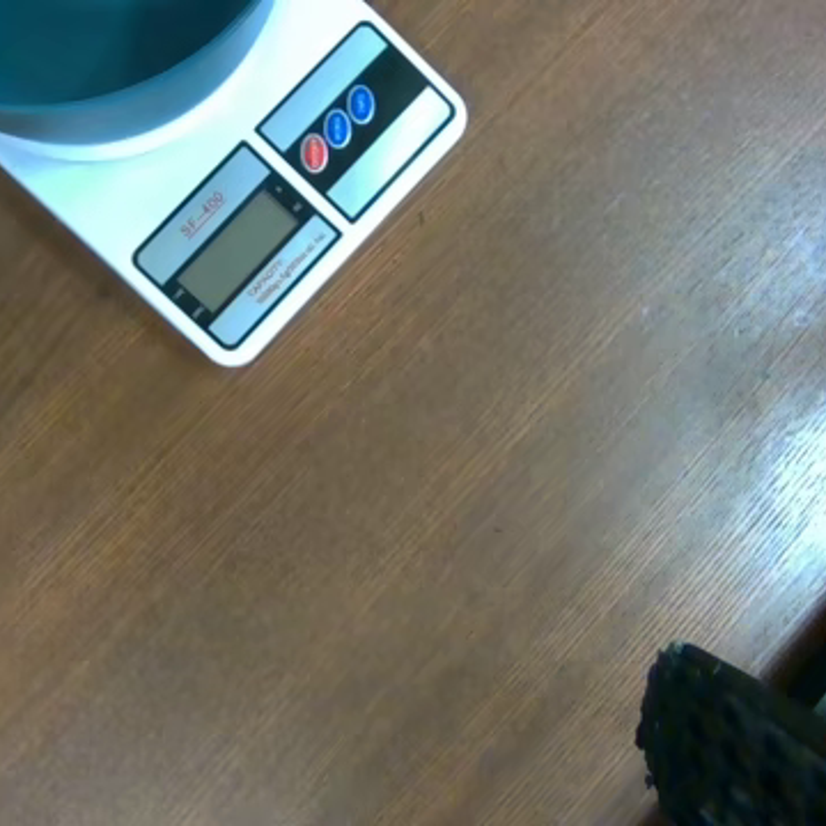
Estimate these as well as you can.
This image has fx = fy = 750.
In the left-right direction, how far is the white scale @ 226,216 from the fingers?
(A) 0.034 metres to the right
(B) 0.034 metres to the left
(B)
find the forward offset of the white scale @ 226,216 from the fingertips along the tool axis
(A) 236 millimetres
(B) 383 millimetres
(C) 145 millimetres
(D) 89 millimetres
(A)
